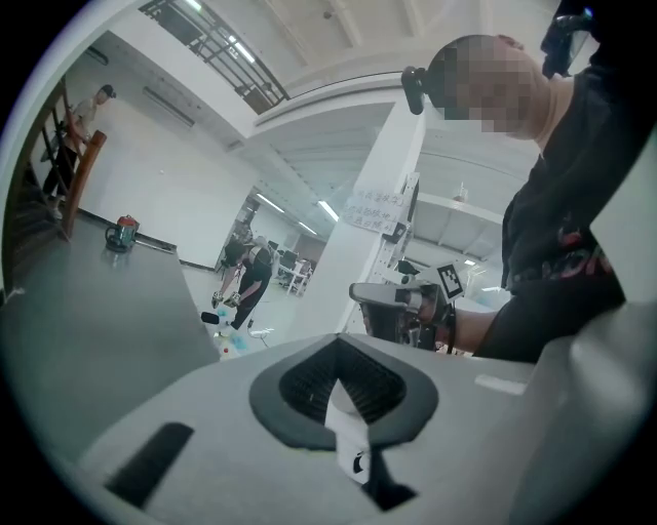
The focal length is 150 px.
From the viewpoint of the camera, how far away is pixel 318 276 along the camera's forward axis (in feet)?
2.350

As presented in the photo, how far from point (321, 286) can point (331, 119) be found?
5.292 feet

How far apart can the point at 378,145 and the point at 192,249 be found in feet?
13.347

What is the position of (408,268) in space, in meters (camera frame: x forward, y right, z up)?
(0.709, 0.368, -0.040)

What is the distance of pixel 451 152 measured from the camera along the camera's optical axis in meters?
1.134

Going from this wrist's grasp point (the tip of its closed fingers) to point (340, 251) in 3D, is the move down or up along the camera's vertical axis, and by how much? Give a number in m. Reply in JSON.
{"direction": "up", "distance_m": 0.091}

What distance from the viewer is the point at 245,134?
1.892 metres

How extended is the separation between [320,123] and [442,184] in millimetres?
1611

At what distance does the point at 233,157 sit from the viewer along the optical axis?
111.89 inches

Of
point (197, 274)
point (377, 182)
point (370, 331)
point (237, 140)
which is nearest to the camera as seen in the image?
point (370, 331)

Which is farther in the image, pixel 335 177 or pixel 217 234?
pixel 217 234

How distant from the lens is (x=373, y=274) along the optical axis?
2.269 feet

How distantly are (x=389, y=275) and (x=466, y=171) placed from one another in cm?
166.8

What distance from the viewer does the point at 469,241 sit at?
2.688ft

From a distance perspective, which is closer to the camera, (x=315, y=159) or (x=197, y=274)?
(x=315, y=159)

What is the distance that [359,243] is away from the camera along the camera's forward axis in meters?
0.671

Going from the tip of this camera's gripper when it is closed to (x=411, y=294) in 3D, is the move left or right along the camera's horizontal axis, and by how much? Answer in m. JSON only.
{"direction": "right", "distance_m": 0.108}

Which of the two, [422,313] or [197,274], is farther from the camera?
[197,274]

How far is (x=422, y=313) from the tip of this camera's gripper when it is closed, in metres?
0.167

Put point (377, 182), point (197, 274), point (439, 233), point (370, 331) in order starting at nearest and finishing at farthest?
point (370, 331)
point (377, 182)
point (439, 233)
point (197, 274)

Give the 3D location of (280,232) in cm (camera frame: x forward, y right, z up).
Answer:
(518.6, -178.6, 96.6)

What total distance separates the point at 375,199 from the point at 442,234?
0.614 m

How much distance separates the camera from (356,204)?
2.366 ft

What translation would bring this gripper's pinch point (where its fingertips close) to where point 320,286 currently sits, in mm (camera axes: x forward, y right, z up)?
(588, -60, -69)

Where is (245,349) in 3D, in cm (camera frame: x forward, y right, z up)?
(163.2, -107.7, -111.7)

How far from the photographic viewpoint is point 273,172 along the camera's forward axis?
3414 millimetres

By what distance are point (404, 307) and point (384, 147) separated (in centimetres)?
92.0
